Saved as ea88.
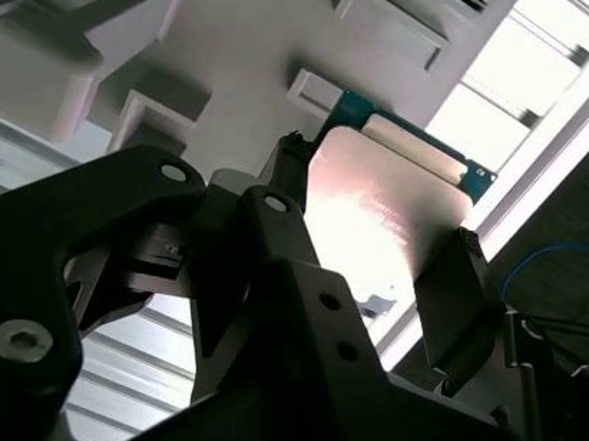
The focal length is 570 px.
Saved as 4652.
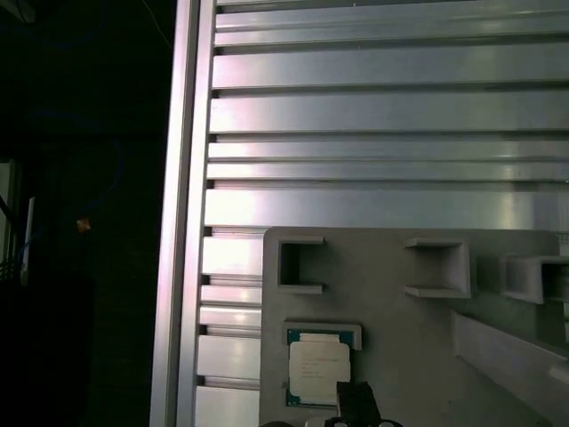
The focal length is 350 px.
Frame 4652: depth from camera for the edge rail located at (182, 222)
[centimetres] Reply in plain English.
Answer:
The z-distance from the camera to the edge rail located at (182, 222) is 29 cm.
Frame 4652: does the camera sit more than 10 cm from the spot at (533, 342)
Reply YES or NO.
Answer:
YES
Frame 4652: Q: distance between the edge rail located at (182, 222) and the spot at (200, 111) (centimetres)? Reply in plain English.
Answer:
The straight-line distance between the edge rail located at (182, 222) and the spot at (200, 111) is 10 cm.
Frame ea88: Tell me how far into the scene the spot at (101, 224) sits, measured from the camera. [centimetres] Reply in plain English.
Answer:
The spot at (101, 224) has a depth from the camera of 9 cm.
